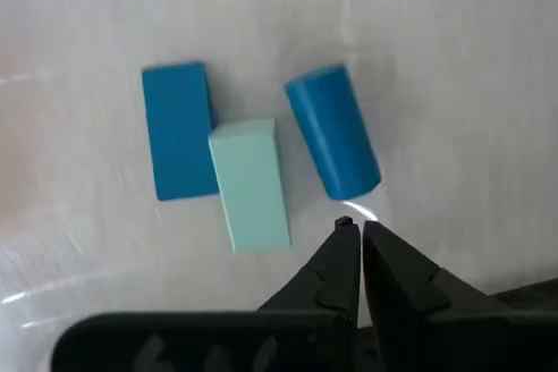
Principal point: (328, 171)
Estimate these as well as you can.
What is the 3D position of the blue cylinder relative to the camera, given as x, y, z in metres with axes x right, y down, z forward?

(0.002, -0.017, 0.162)

